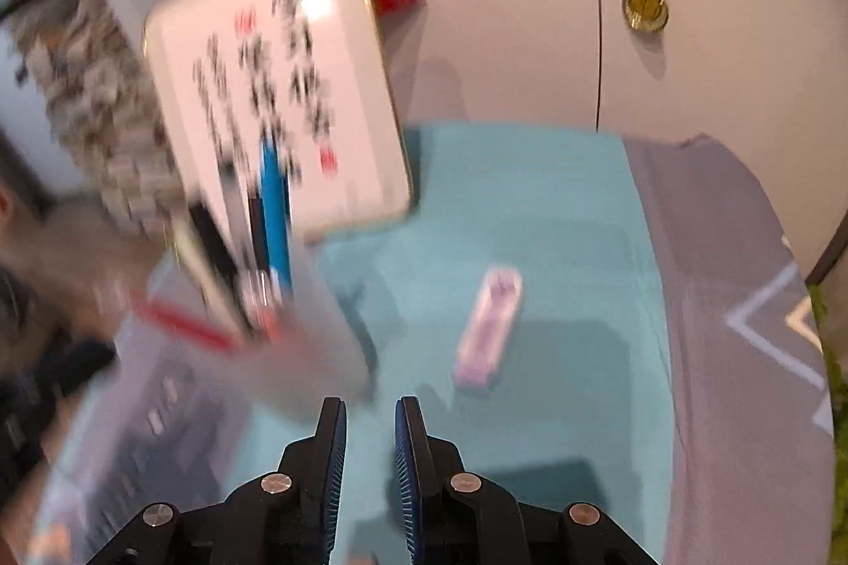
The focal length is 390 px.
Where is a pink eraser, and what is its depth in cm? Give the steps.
Position in the image: (482, 344)
Endpoints: (468, 322), (509, 336)
Apparent size = sqrt((509 - 468)**2 + (336 - 322)**2) = 43 px
Actual size ~ 2.4 cm
Distance = focal length * actual size / apparent size = 390 * 2.4 / 43 = 21.8 cm
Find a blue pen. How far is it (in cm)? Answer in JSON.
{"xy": [271, 178], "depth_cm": 16.8}
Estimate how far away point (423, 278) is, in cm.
26.0
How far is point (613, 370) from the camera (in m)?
0.189
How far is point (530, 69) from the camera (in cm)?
43.3
